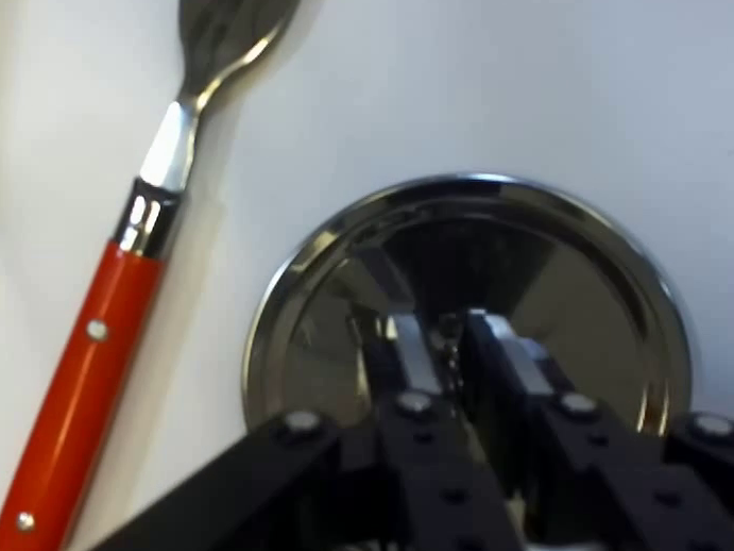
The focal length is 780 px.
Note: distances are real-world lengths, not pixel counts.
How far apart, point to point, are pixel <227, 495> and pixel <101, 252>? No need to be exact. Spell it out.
Ninety-eight millimetres
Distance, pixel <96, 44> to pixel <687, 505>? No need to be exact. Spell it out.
One hundred forty-nine millimetres
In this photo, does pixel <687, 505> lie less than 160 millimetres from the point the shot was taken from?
Yes
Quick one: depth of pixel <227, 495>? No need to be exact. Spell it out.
One hundred two millimetres
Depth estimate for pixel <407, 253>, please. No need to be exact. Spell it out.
One hundred seventy-seven millimetres
